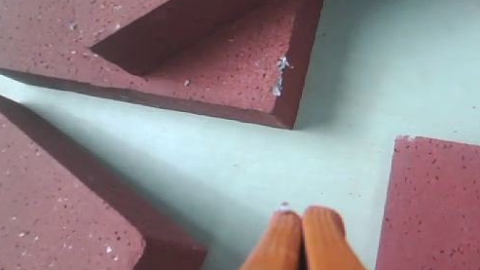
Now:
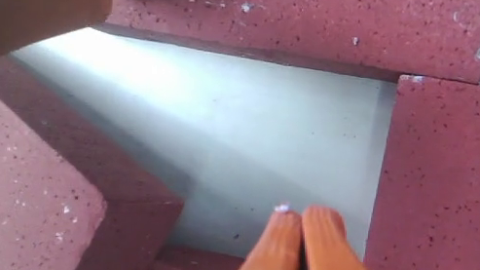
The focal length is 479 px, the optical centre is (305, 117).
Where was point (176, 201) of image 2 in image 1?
[201, 247]
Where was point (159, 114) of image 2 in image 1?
[185, 178]
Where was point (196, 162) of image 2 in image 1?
[216, 221]
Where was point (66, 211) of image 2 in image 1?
[109, 250]
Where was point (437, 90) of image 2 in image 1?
[428, 147]
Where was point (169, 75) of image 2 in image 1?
[196, 144]
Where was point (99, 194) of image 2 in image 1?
[139, 234]
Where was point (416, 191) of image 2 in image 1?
[414, 236]
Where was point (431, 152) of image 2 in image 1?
[426, 201]
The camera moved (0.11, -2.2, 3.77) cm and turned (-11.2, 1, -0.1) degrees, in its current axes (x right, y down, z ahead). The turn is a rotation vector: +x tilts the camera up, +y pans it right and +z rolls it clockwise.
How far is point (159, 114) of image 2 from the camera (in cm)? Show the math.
Same point in image 1: (185, 178)
Lens distortion: small
Without the rotation = (185, 178) rotated by (11.2, -1, 0.1) degrees = (177, 84)
Shift in y = 84 - 114 = -30 px
Pixels from centre = 84 - 117 = -33 px
Depth = (focal length * move down - pixels from centre * move ahead) / shift = (479 * (-2.2) - (-33) * 3.77) / (-30) = (-1053.8 - (-124.41)) / (-30) = -929.39 / (-30) = 31.0 cm
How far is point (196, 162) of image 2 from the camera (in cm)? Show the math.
Same point in image 1: (216, 221)
Lens distortion: small
Without the rotation = (216, 221) rotated by (11.2, -1, 0.1) degrees = (209, 126)
Shift in y = 126 - 162 = -36 px
Pixels from centre = 126 - 117 = 9 px
Depth = (focal length * move down - pixels from centre * move ahead) / shift = (479 * (-2.2) - 9 * 3.77) / (-36) = (-1053.8 - 33.93) / (-36) = -1087.73 / (-36) = 30.2 cm
